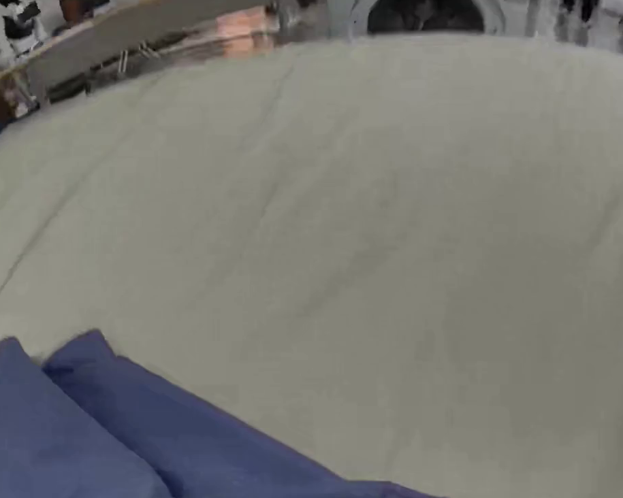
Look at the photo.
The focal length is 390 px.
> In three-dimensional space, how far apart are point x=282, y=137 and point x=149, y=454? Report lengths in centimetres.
approx. 26.5 cm
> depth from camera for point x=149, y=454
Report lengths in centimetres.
approx. 14.2 cm
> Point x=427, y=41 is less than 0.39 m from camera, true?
no
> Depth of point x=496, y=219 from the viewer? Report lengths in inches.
approx. 8.3 in
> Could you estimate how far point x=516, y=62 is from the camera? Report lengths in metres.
approx. 0.436 m
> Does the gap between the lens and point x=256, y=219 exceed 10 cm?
yes
